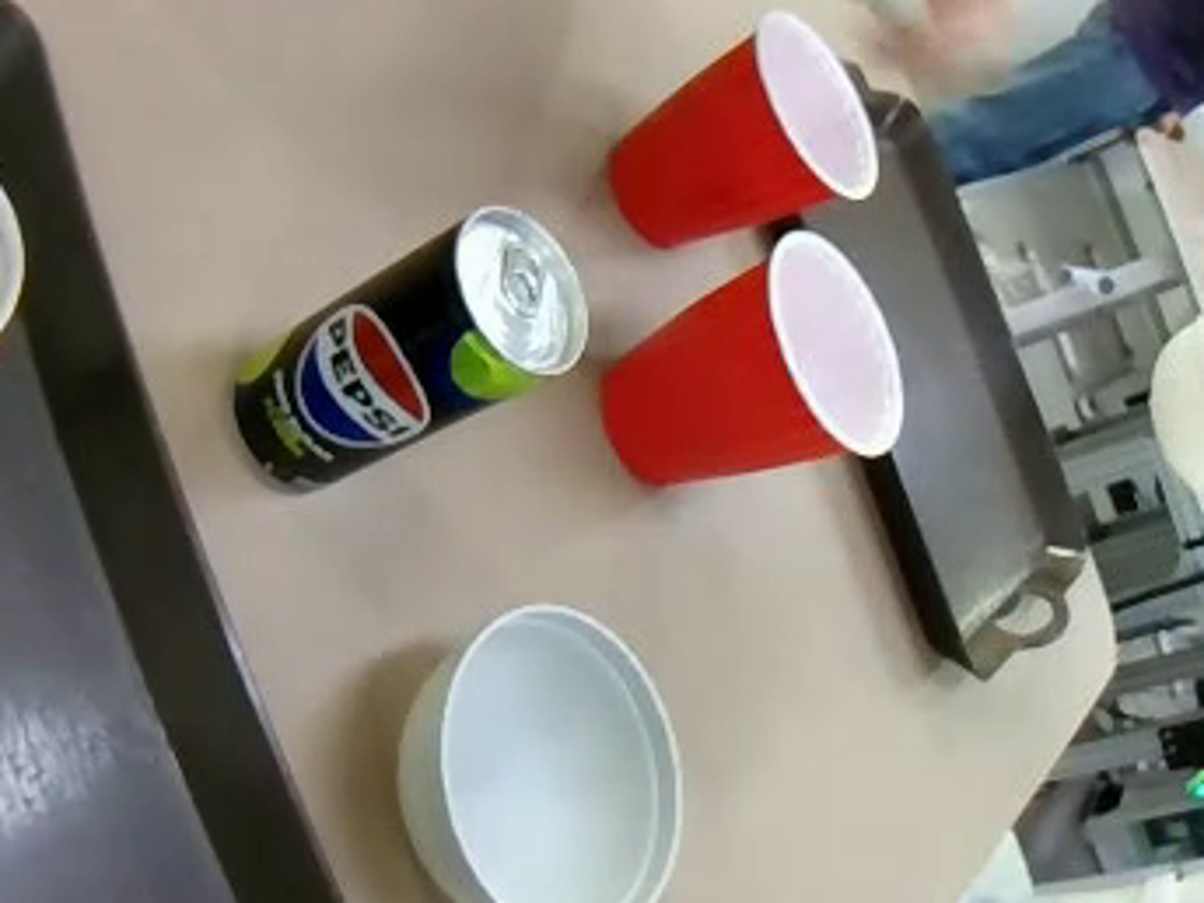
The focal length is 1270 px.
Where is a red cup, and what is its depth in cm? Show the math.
Location: (764, 138)
Edges: (688, 86), (794, 212)
Size in the image = sqrt((794 - 688)^2 + (212 - 86)^2) = 165 px
Actual size: about 7.9 cm
Distance from the camera = focal length * actual size / size in the image = 1270 * 7.9 / 165 = 60.8 cm
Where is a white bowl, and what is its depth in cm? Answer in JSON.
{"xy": [540, 778], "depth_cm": 45.8}
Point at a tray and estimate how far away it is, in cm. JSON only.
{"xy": [974, 505], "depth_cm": 87.4}
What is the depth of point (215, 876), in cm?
35.6
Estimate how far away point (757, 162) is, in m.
0.574
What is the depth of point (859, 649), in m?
0.713
